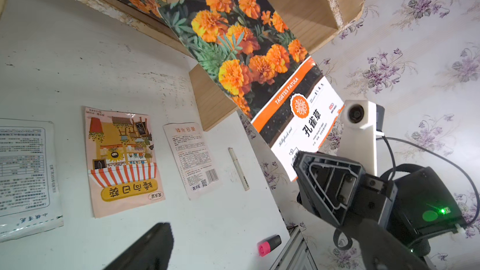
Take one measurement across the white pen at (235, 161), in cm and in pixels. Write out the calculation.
True size ~ 13.3 cm
Endpoints: (229, 147), (247, 189)
Apparent size = sqrt((247 - 229)**2 + (189 - 147)**2) = 46 px
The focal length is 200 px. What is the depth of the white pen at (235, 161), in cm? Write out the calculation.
Distance = focal length * true size / apparent size = 200 * 13.3 / 46 = 57.8 cm
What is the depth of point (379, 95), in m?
0.650
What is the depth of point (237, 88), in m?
0.165
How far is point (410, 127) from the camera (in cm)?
61.6
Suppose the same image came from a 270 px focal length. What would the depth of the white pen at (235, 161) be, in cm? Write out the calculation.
Distance = focal length * true size / apparent size = 270 * 13.3 / 46 = 78.1 cm
